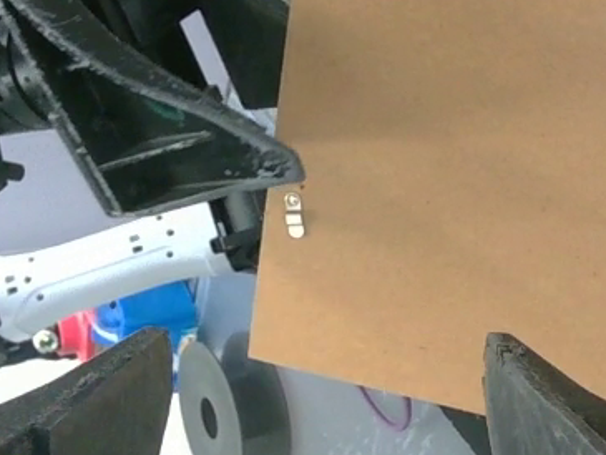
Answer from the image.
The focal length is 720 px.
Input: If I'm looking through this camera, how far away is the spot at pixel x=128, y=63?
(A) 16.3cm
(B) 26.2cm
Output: B
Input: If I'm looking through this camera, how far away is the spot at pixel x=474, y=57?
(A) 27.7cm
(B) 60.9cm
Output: A
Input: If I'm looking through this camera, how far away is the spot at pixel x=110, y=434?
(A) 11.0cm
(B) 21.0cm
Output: A
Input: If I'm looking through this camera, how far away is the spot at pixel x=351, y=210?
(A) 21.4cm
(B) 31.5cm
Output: B
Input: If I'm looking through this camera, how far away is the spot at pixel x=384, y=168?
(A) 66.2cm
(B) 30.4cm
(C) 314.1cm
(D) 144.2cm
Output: B
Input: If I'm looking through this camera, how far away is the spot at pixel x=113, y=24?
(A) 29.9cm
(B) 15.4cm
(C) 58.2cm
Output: A
